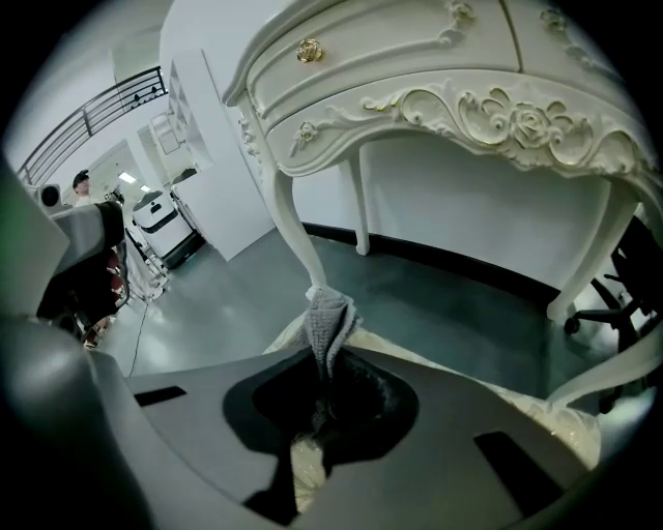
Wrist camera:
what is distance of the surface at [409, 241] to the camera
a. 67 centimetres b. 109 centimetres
a. 67 centimetres

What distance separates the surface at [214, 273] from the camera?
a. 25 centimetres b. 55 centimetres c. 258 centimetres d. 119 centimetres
d. 119 centimetres

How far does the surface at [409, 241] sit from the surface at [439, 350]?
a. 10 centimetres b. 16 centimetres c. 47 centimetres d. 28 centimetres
c. 47 centimetres

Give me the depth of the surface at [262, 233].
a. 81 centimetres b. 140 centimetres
b. 140 centimetres

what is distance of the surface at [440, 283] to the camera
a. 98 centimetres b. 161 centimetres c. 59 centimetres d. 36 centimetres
c. 59 centimetres

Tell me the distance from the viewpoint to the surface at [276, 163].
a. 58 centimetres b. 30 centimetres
b. 30 centimetres

